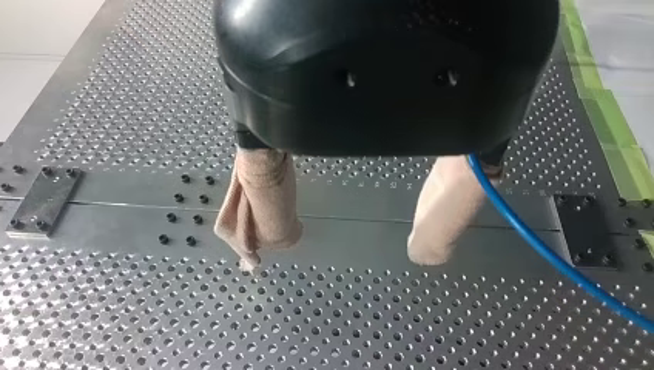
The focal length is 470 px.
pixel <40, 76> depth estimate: 28.5 in
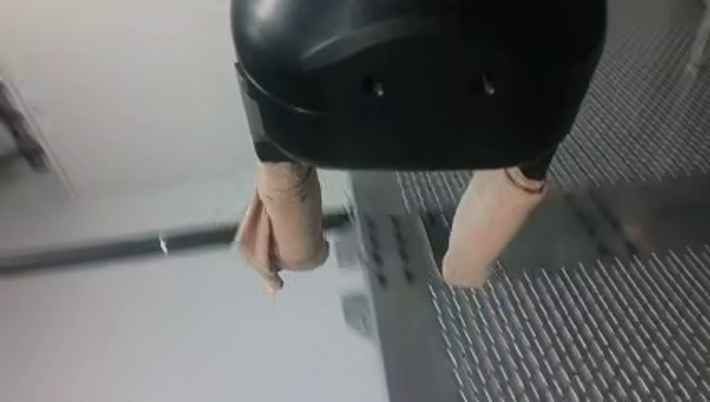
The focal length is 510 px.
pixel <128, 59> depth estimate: 63.1 in
